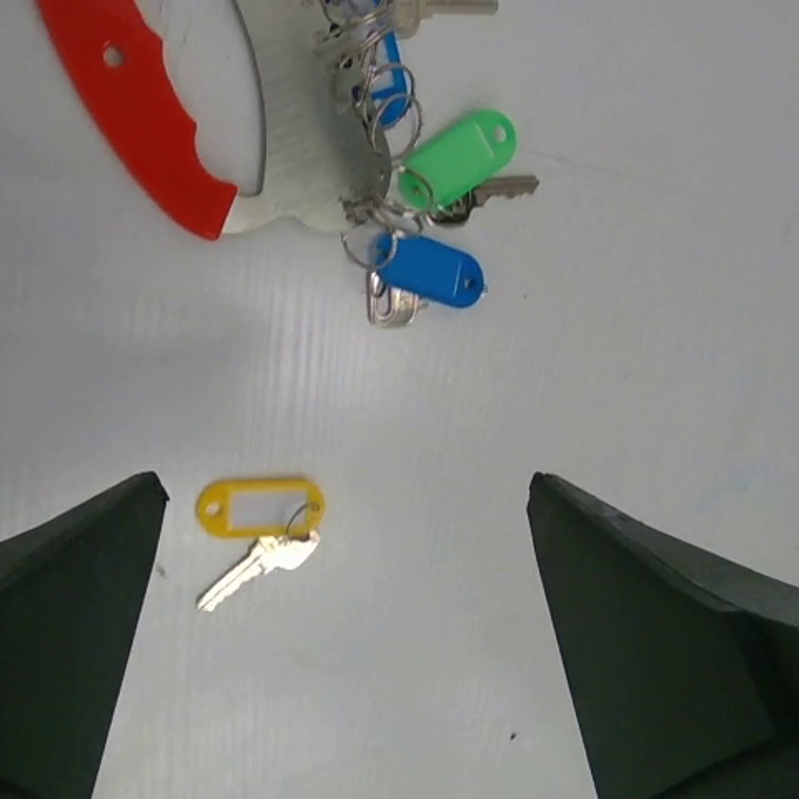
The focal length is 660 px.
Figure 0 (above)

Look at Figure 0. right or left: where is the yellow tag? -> Left
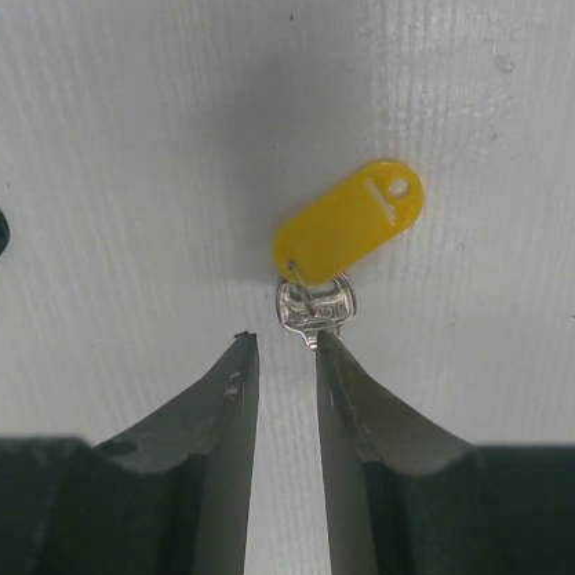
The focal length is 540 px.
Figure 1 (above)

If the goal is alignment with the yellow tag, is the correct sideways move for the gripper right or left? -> Right
